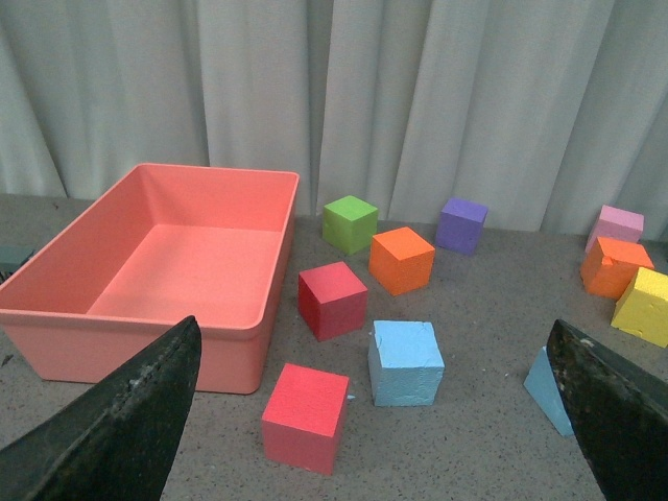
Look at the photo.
In a camera coordinate system whose z axis points into the scene, would the green cube at pixel (349, 218) sit at a lower z than the block at pixel (305, 411)?
Answer:
no
Scrolling through this picture from its upper end, which of the block at pixel (305, 411) or the green cube at pixel (349, 218) do you come across first?
Answer:
the green cube
If they were matching objects, which would take up fewer pixels in this wrist-camera shot, the green cube at pixel (349, 218) or the block at pixel (305, 411)?
Answer:
the green cube
